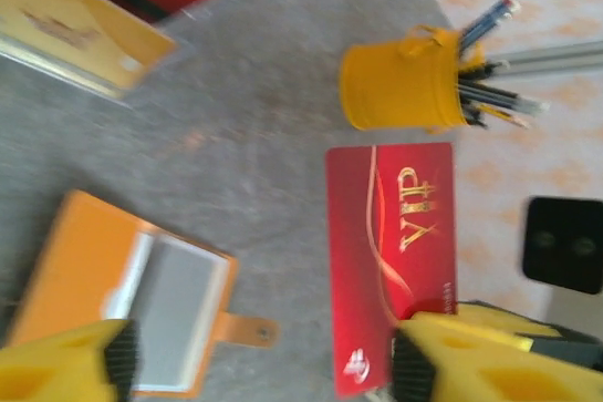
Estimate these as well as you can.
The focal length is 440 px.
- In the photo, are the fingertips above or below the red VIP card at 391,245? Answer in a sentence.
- In the photo, the fingertips are below the red VIP card at 391,245.
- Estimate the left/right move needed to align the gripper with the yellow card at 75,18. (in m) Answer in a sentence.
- The left/right gap between the gripper fingers and the yellow card at 75,18 measures 0.09m to the left.
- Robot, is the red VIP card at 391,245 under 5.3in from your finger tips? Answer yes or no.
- yes
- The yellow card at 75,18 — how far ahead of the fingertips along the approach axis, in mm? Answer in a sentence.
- The approach depth from the fingertips to the yellow card at 75,18 is about 147mm.
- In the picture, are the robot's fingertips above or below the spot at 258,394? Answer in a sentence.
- The robot's fingertips appear above the spot at 258,394 in the picture.
